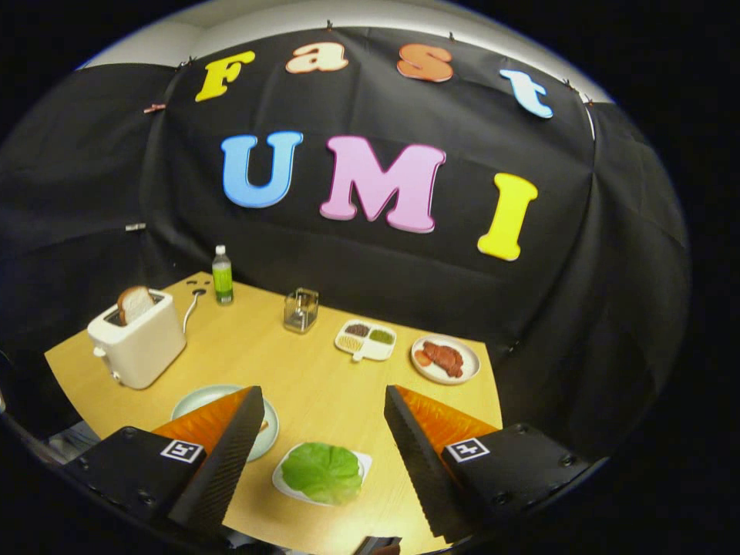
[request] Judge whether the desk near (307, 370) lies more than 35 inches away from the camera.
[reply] No
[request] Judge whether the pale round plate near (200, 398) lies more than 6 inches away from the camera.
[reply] Yes
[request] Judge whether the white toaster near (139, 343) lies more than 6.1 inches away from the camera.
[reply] Yes
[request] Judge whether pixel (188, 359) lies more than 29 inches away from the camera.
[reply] No
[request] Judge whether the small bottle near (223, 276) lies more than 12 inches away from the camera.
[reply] Yes
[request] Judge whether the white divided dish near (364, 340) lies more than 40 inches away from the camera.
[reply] No
